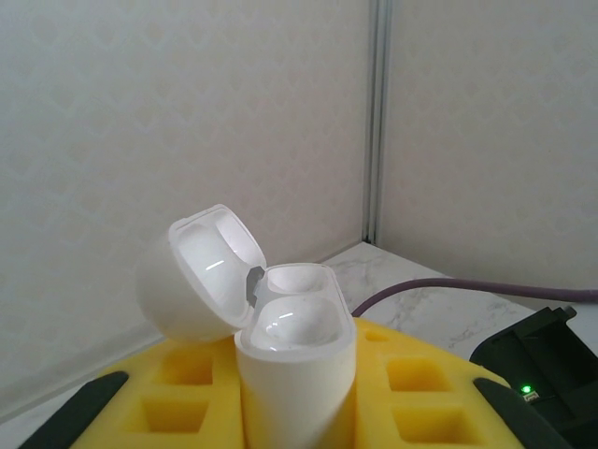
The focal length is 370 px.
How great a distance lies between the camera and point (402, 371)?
0.069 metres

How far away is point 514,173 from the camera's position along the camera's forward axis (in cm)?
70.0

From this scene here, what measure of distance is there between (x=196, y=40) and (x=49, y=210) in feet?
1.036

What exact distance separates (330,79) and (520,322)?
2.126ft

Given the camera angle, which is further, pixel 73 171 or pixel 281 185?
pixel 281 185

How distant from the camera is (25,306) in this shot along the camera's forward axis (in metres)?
0.495

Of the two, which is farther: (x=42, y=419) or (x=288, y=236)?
(x=288, y=236)

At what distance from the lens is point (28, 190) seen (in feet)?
1.497

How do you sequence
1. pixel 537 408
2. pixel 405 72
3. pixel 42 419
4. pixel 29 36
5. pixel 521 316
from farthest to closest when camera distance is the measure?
pixel 405 72 > pixel 521 316 > pixel 42 419 > pixel 29 36 > pixel 537 408

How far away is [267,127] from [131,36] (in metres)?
0.269

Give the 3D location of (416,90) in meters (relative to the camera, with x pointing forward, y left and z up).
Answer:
(0.800, -0.263, 0.293)

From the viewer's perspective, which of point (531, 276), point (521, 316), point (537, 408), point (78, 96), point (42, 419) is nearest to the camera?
point (537, 408)

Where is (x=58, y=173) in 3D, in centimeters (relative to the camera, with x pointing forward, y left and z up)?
(47.3, 31.0, 6.6)

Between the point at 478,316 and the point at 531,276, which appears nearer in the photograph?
the point at 478,316

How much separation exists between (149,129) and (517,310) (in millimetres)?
708

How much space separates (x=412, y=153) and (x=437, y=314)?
0.379 m

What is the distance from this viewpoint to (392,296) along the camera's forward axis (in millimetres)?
734

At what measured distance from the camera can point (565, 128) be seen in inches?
24.22

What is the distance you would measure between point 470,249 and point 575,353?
68.0 centimetres

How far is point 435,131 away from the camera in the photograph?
79.5 centimetres

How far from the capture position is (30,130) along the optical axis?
439mm

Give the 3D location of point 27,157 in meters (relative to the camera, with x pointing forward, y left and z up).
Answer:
(0.445, 0.330, 0.082)

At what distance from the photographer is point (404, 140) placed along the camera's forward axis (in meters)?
0.861
